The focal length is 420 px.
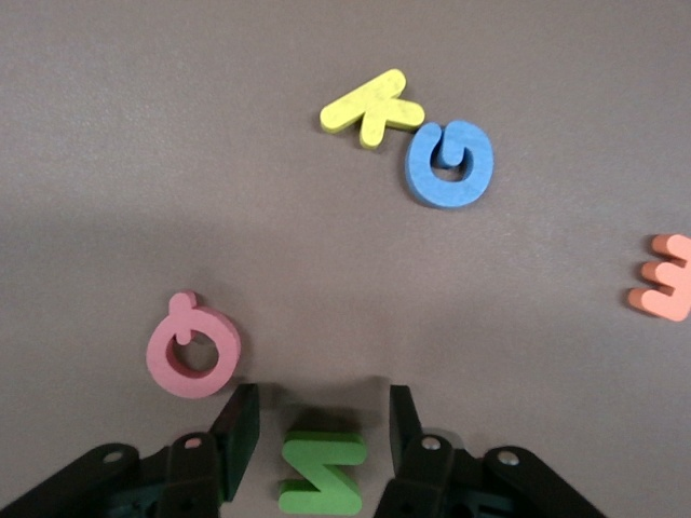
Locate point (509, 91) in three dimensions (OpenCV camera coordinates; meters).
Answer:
(0.061, -0.066, 0.159)

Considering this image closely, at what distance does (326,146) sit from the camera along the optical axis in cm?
15.6

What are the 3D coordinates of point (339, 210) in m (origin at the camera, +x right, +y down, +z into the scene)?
(-0.004, -0.020, 0.158)

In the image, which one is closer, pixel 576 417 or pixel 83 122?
pixel 83 122

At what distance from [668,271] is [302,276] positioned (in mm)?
142

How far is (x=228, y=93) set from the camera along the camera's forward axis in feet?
0.499

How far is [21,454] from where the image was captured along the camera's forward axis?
0.157 meters

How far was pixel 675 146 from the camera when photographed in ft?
0.541

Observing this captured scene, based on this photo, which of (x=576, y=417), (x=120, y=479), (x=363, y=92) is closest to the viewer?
(x=120, y=479)

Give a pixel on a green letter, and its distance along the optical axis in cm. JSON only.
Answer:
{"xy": [321, 472], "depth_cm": 15.7}

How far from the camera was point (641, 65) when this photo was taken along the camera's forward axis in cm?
16.2

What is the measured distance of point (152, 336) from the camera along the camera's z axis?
148 mm

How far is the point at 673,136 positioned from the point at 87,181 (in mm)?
225

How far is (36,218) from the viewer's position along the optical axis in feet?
0.494

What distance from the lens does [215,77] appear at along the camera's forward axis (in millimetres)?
151

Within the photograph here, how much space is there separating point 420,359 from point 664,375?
10.4cm

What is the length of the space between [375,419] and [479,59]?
144 millimetres

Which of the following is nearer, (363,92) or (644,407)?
(363,92)
